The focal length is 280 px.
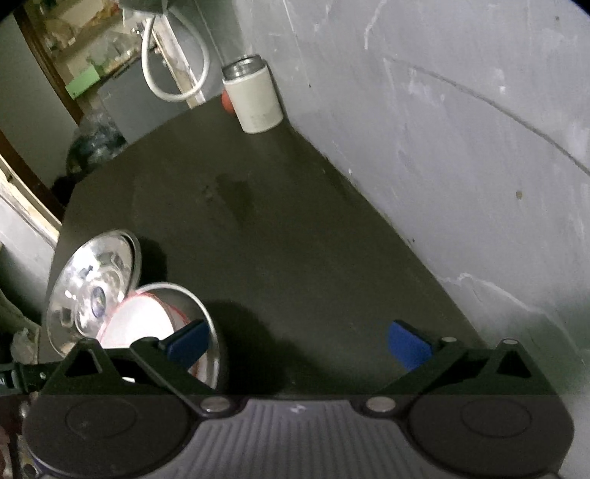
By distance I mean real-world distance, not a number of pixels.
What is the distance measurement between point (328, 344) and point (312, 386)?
3.2cm

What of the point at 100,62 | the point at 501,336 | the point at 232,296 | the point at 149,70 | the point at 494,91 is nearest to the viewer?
the point at 494,91

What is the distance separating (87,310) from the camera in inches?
10.05

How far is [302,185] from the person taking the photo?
292 millimetres

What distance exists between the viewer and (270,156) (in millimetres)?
340

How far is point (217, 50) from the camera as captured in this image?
0.647 meters

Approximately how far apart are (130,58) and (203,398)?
2175 millimetres

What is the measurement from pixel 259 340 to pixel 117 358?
0.140 metres

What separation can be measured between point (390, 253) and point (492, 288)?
0.093 m

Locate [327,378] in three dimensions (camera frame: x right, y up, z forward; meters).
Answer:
(0.021, -0.093, 0.172)

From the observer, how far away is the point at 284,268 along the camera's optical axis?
0.771 feet

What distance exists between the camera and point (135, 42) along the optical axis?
4.374ft

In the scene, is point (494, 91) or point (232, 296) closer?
point (494, 91)

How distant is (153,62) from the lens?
854mm

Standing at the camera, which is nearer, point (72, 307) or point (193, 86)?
point (72, 307)

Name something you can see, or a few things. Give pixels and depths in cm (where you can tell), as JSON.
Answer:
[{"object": "grey wall", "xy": [447, 123], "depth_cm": 11.6}, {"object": "steel bowl", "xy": [204, 314]}, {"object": "steel lid", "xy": [111, 274], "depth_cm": 27.8}]

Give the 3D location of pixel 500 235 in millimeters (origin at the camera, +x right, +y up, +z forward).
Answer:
(103, 3, 114)

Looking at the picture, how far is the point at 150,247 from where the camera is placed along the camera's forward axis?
300 mm
